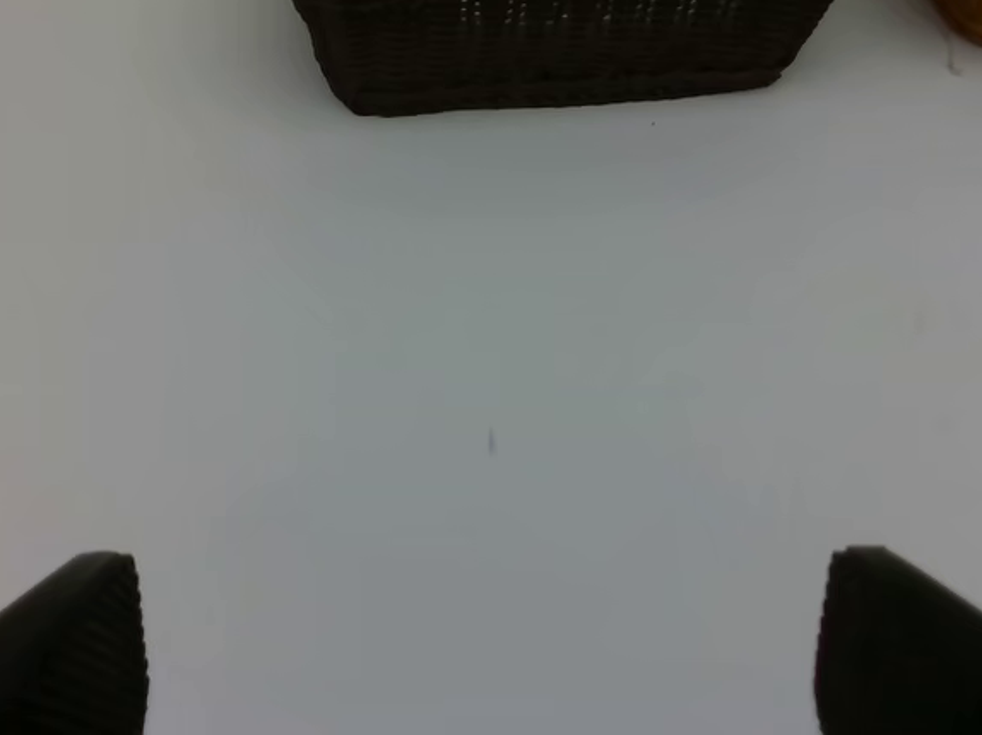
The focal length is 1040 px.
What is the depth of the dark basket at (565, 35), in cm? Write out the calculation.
Actual size ≈ 24.2 cm
Edges: (300, 16), (822, 16)
Size in pixels = 822 − 300 = 522 px
Depth = focal length × actual size / size in pixels = 1040 × 24.2 / 522 = 48.2 cm
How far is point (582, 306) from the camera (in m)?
0.454
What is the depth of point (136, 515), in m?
0.399
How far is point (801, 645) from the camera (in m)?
0.366
